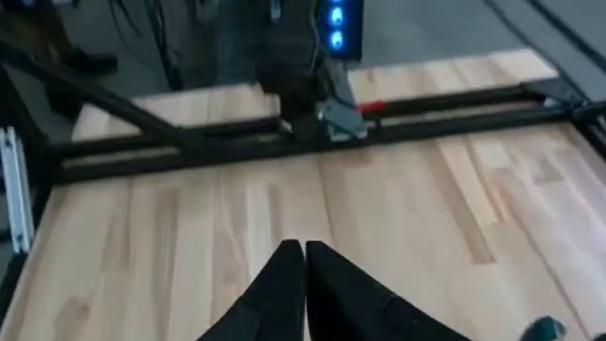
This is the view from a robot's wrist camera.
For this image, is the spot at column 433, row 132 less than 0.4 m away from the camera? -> no
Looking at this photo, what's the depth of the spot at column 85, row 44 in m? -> about 2.08 m
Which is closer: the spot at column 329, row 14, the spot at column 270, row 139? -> the spot at column 270, row 139
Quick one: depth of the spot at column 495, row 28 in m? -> about 2.51 m
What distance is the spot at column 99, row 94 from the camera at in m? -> about 0.51 m
